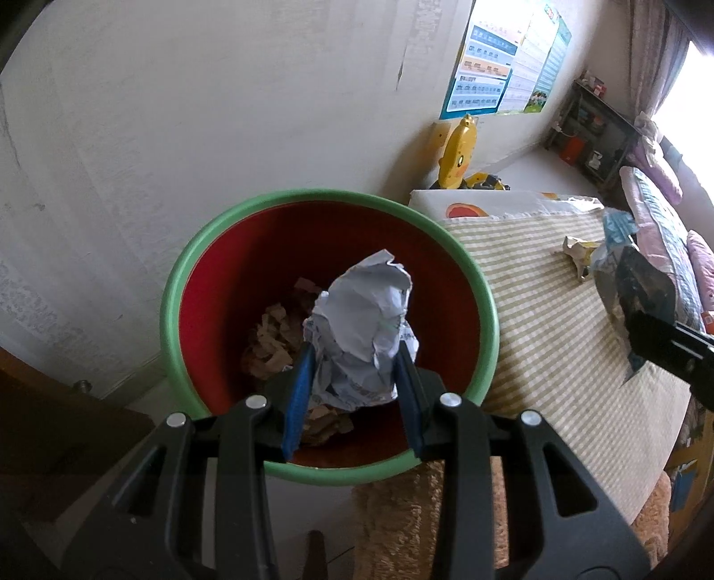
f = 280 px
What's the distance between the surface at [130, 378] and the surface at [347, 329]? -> 63.5 cm
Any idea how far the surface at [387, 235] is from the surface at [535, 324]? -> 17.7 cm
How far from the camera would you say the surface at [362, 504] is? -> 17.3 cm
